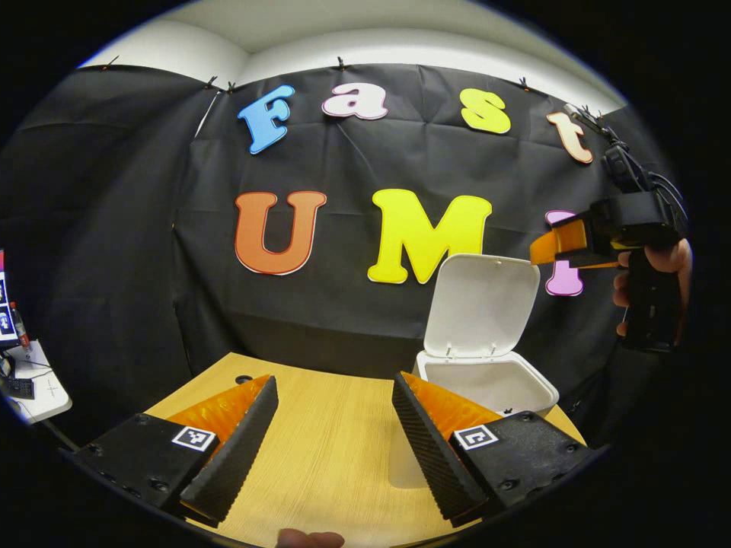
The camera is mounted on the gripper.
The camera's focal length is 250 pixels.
Input: Can you see whether the spot at pixel column 222, row 138 or the garbage bin at column 486, row 384 is farther from the camera?
Output: spot at pixel column 222, row 138
Input: Camera distance of the spot at pixel column 343, row 275 (centimeters)?
Output: 69.2
Input: Give me the direct distance from the wooden bench at column 319, row 449 to the spot at pixel column 222, row 138. Report lengths in centimeters.
Output: 109.3
Input: Tell me the distance between the camera and the wooden bench at column 319, row 449. Report lengths in centimeters.
Output: 39.3
Input: What distance separates the spot at pixel column 297, row 142 from the camera (centimeters)?
Output: 63.9
Input: How far apart, point to point, are the spot at pixel column 152, row 176 and the garbage bin at column 486, row 384 (centimeters)?
Output: 115.1
Input: i need the depth for the spot at pixel column 152, row 176
Report lengths in centimeters.
Output: 54.1
Input: How far into the scene is the spot at pixel column 135, row 326, counting from the camera (centimeters)?
Output: 53.0
